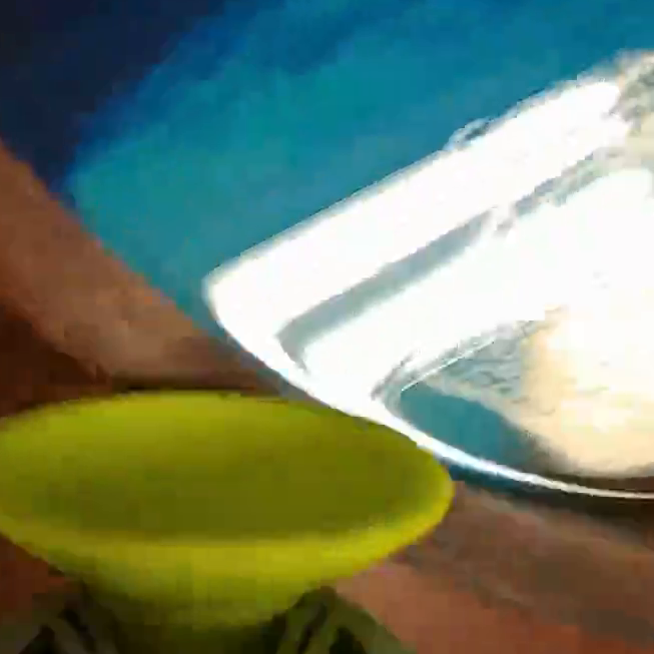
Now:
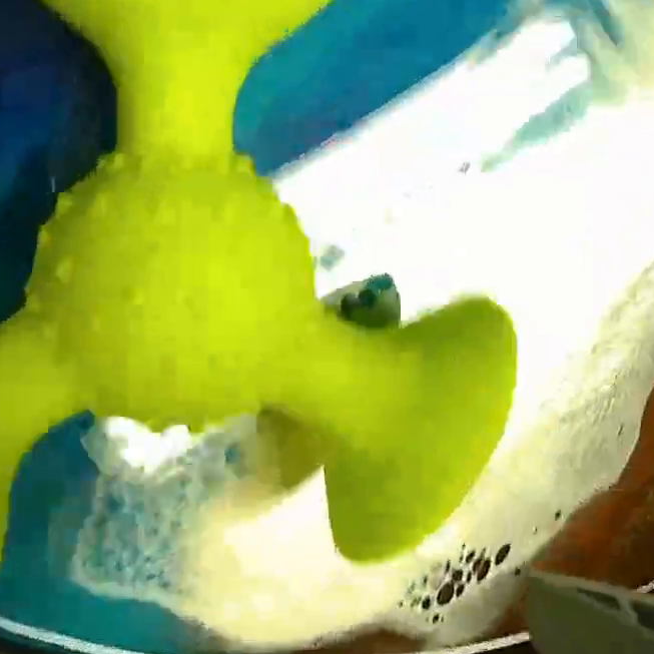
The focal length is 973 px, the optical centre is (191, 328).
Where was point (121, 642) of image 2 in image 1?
[466, 446]
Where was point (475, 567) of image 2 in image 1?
out of view
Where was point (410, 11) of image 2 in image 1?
out of view
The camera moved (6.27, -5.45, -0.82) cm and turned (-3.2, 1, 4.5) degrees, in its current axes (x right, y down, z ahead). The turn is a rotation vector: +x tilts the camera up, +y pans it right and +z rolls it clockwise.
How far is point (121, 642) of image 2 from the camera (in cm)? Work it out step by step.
Same point in image 1: (466, 446)
Lens distortion: small
With the camera's turn undone = (466, 446) rotated by (3.2, -1, -4.5) degrees = (453, 370)
Disparity in x = 453 - 121 = 332 px
Pixels from centre = 453 - 191 = 262 px
Depth = (focal length * move right - pixels from centre * move ahead) / disparity = (973 * 6.27 - 262 * (-0.82)) / 332 = (6100.71 - (-214.84)) / 332 = 6315.55 / 332 = 19.0 cm
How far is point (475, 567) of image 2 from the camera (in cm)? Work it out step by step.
Same point in image 1: out of view, so can't triangulate
Depth by eye ≈ 20.5 cm
